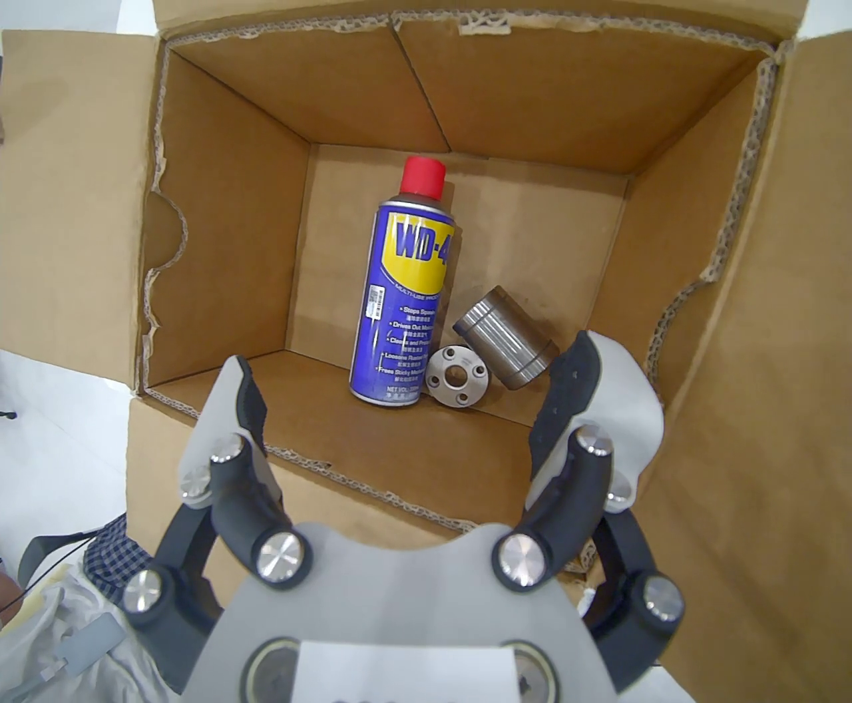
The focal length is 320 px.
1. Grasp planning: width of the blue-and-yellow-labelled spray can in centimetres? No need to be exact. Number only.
6
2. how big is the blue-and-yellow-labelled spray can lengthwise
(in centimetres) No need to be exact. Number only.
20
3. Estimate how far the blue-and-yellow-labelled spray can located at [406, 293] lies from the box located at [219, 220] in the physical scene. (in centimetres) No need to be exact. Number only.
15
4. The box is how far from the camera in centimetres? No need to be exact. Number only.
24
